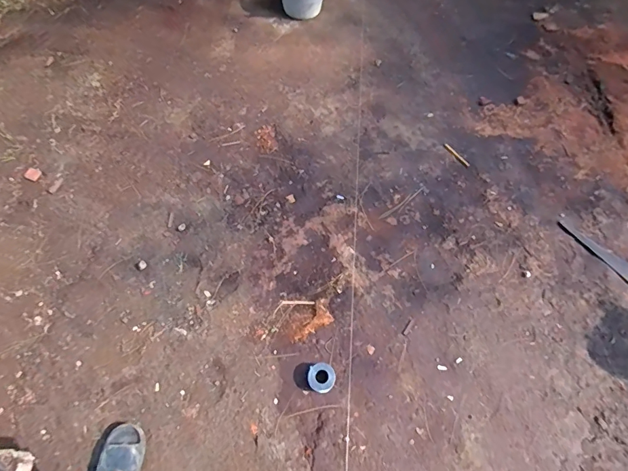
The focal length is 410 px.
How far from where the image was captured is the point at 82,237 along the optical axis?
1.385 m

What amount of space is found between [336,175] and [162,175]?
66.0cm

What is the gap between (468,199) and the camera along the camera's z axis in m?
1.550

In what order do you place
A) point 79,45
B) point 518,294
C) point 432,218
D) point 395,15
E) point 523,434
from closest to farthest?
point 523,434, point 518,294, point 432,218, point 79,45, point 395,15

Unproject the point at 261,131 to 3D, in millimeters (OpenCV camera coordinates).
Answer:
(-214, -424, 1658)

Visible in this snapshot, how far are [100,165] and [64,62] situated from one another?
0.523m

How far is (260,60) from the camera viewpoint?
1800 mm

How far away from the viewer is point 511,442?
3.928 feet

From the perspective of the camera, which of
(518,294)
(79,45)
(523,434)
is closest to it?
(523,434)

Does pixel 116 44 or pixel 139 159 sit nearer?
pixel 139 159

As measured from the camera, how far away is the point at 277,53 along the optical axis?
5.981ft

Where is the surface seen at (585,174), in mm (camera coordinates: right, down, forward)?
(1063, -240, 1592)

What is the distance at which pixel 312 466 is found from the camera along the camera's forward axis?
114.7 cm

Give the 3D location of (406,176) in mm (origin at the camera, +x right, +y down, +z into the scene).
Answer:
(360, -231, 1583)

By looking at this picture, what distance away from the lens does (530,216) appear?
151.6 centimetres

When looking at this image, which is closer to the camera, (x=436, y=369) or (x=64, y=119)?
(x=436, y=369)

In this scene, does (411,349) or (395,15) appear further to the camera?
(395,15)

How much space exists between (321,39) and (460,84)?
2.165 feet

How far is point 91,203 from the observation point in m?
1.435

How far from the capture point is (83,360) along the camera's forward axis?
1.216 m

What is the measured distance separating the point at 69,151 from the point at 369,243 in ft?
3.812

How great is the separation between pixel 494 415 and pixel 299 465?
59.9 cm

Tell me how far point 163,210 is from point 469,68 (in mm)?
1445
